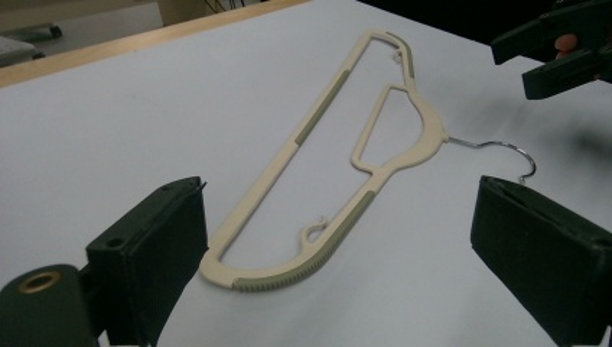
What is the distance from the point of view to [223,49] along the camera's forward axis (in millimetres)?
396

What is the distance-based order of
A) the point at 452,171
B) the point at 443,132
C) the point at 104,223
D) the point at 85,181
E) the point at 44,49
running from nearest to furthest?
the point at 104,223 < the point at 85,181 < the point at 452,171 < the point at 443,132 < the point at 44,49

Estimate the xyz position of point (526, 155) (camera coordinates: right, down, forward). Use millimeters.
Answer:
(202, -17, 285)

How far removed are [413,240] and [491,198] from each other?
0.135m

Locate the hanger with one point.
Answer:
(289, 269)

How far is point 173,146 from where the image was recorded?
265 mm

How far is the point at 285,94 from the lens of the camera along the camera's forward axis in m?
0.333

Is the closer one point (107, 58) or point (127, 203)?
point (127, 203)

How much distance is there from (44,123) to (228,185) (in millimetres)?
185

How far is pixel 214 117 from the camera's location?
29.6 cm

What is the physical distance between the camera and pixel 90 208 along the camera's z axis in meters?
0.214

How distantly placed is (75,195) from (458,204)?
0.282 metres

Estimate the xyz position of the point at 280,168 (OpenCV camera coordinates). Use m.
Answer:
(-0.021, -0.004, 0.251)

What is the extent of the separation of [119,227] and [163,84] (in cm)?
30.6

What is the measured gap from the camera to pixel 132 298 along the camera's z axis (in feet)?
0.204

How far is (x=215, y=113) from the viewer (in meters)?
0.302

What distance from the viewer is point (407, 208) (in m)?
0.233

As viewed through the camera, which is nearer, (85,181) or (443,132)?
(85,181)
